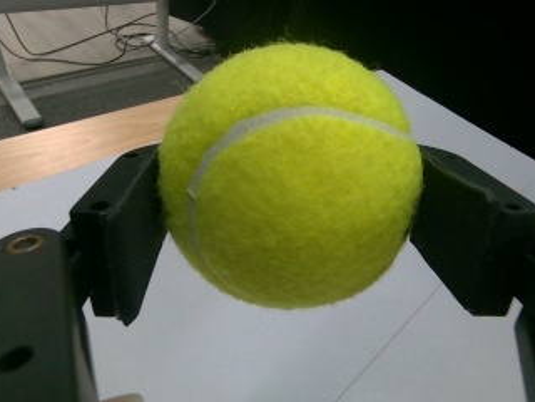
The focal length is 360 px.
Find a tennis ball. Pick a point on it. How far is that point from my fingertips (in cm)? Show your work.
Where the fingertips would meet: at (278, 185), depth ≈ 10.8 cm
Tennis ball: at (290, 164), depth ≈ 7.7 cm
Forward = object depth - fingertip depth = 7.7 - 10.8 = -3.1 cm
Right of the fingertips ≈ 0.1 cm
Down from the fingertips ≈ -0.3 cm
Straight-line distance = sqrt(forward^2 + right^2 + down^2) = sqrt((-3.1)^2 + 0.1^2 + (-0.3)^2) = 3.1 cm
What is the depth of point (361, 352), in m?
0.274
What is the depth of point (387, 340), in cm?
28.5
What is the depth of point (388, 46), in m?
1.236
